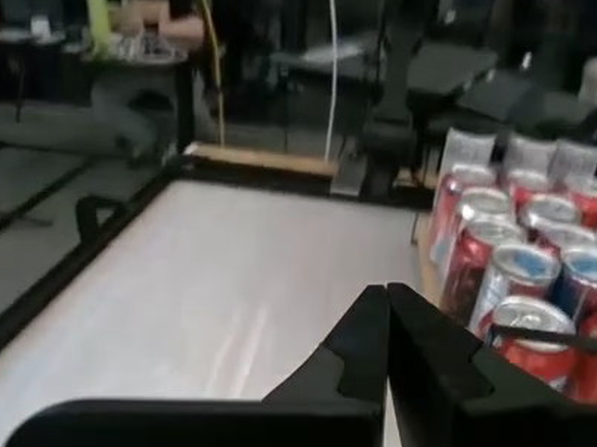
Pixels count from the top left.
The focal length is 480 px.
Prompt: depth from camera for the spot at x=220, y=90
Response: Approximately 288.4 centimetres

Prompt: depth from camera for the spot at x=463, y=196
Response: Approximately 48.6 centimetres

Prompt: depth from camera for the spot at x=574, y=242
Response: Approximately 41.5 centimetres

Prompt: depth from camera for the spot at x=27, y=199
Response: Approximately 254.9 centimetres

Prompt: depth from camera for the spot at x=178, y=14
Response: Approximately 279.7 centimetres

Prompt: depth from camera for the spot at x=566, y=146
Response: Approximately 55.6 centimetres

